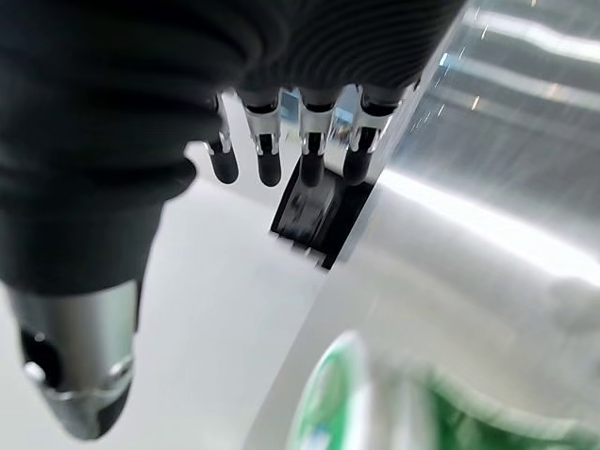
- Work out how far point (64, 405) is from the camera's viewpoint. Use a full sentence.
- The camera is separated from point (64, 405) by 2.6 in.
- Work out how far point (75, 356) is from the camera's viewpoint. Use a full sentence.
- The camera is separated from point (75, 356) by 2.3 in.
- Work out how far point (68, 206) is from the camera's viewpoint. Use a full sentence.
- The camera is separated from point (68, 206) by 1.9 in.
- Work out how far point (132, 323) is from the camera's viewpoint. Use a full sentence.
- The camera is separated from point (132, 323) by 2.6 in.
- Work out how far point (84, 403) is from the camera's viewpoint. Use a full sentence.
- The camera is separated from point (84, 403) by 2.6 in.
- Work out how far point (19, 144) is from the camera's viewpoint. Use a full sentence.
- The camera is separated from point (19, 144) by 1.8 in.
